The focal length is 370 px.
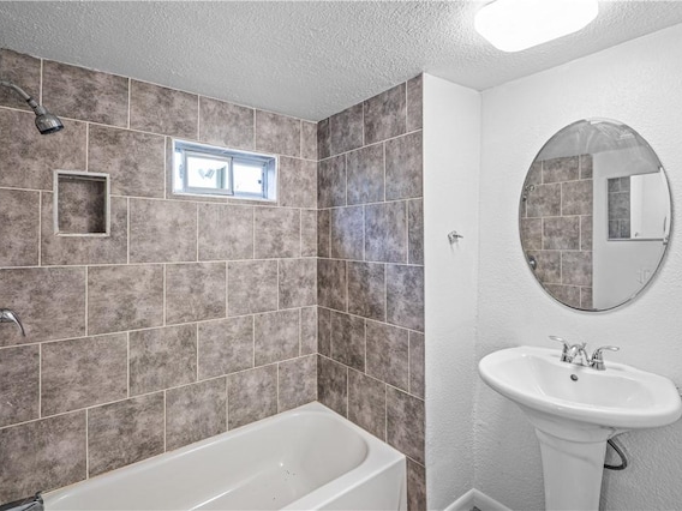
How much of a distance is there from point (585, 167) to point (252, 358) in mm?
2051

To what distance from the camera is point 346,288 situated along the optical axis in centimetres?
232

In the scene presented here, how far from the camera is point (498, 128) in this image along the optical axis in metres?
2.01

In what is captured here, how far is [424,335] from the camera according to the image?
6.07 ft

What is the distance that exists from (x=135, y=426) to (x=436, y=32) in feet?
7.59

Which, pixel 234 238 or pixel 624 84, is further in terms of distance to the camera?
pixel 234 238

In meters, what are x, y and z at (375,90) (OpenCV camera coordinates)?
(0.19, -0.91, 2.03)

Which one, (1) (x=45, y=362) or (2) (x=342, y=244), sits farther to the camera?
(2) (x=342, y=244)

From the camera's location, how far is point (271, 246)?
2.35 m

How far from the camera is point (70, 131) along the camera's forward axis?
5.56ft

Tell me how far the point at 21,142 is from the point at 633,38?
8.66ft

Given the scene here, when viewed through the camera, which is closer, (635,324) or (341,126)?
(635,324)

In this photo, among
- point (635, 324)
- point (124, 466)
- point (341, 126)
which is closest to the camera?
point (635, 324)

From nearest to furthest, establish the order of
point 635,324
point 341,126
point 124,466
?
point 635,324 < point 124,466 < point 341,126

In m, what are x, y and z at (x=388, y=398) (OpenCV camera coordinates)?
(0.26, 0.79, 2.04)

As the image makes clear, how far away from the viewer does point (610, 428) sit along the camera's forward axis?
1.36m

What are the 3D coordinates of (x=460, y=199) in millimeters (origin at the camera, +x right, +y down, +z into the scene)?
(647, -303, 2004)

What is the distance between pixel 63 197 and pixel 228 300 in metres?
0.95

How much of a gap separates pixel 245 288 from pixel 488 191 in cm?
152

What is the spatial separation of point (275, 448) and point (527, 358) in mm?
1574

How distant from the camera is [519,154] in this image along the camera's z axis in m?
1.93

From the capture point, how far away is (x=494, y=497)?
2020 millimetres

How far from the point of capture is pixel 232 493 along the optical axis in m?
2.09
